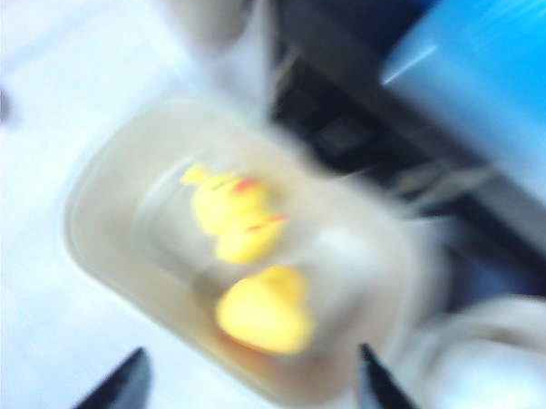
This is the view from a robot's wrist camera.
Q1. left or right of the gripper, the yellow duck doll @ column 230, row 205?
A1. left

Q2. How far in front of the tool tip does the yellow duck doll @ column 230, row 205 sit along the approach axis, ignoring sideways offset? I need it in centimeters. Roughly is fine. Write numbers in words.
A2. twelve centimetres

